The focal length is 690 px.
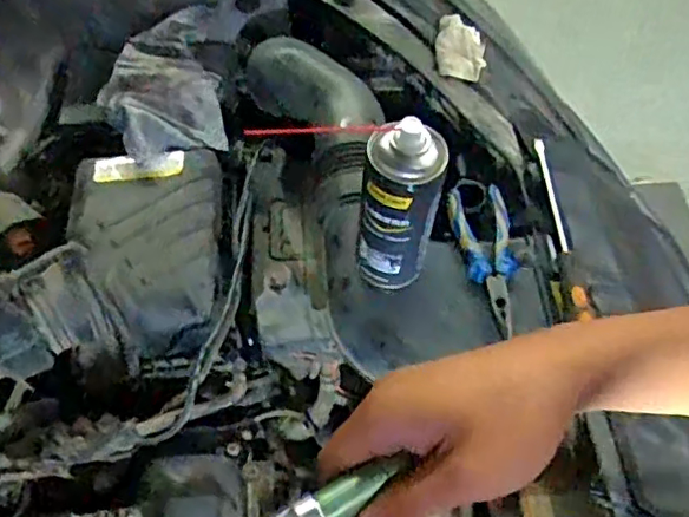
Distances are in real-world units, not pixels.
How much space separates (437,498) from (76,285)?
483 millimetres

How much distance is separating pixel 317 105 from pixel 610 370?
550mm

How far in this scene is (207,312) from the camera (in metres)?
0.705

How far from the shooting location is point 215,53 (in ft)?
2.785

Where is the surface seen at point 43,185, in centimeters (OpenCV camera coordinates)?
(-35.6, -8.7, 84.5)

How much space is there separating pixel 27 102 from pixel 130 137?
15.1cm

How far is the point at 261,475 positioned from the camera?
69.0 centimetres

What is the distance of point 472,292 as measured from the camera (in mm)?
623

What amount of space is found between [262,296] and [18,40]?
1.390 feet

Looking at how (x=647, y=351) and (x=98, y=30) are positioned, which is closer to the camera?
(x=647, y=351)

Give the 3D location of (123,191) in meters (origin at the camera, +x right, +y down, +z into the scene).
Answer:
(-0.244, -0.075, 0.784)

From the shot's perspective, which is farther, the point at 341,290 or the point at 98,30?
the point at 98,30

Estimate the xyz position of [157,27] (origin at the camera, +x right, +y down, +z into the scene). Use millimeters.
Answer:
(-224, -279, 841)

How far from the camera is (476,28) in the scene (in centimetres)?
80.5

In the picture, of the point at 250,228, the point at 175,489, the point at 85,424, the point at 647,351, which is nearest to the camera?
the point at 647,351

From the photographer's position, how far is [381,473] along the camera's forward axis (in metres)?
0.336

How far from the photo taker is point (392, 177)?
0.513 metres

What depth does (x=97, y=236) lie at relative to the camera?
751mm

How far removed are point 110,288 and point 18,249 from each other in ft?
0.519

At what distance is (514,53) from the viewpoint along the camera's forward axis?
822mm

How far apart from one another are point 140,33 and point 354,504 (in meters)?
0.684

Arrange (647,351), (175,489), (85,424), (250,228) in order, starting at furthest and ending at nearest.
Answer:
(250,228)
(85,424)
(175,489)
(647,351)

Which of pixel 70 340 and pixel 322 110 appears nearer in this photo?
pixel 70 340
